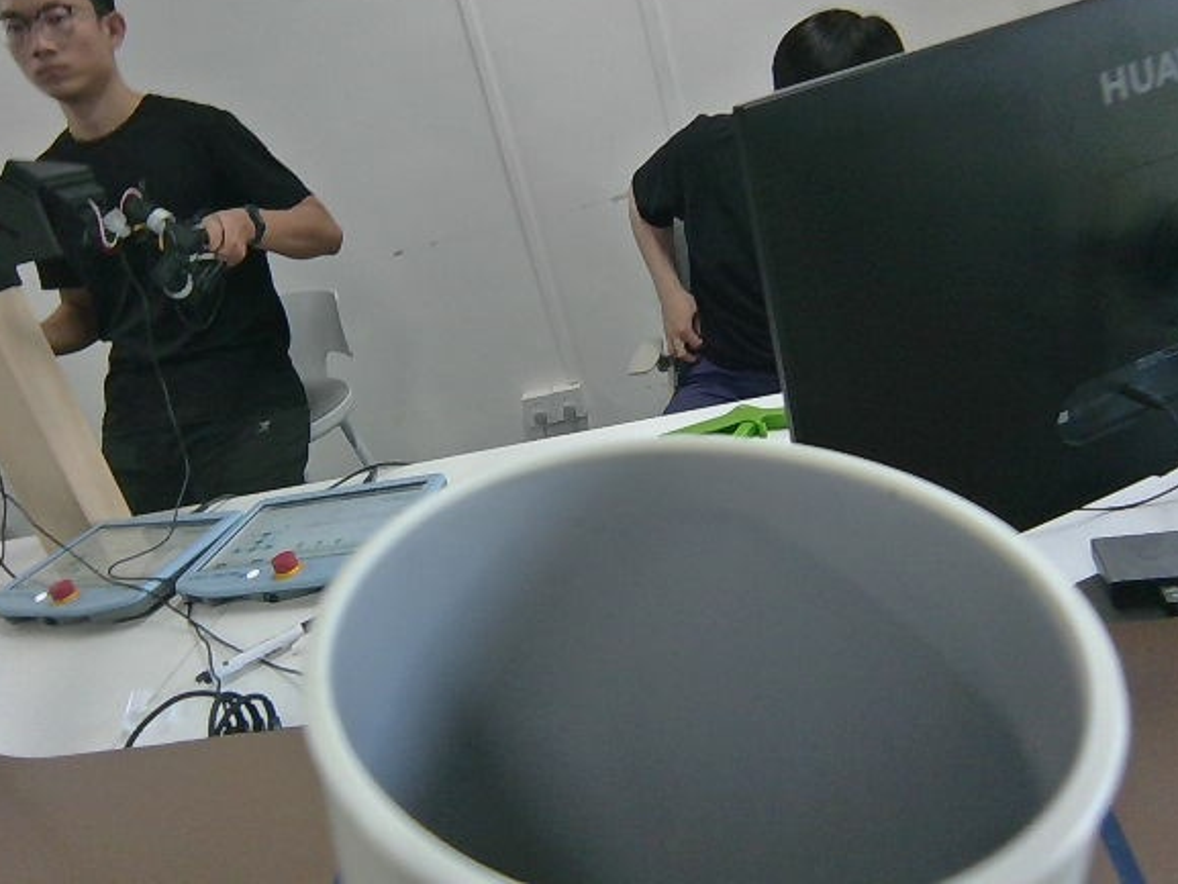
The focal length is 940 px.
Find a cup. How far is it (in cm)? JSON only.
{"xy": [672, 660], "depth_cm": 14.7}
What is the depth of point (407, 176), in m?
2.46
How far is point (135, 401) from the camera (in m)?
1.69
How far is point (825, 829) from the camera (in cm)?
13.9
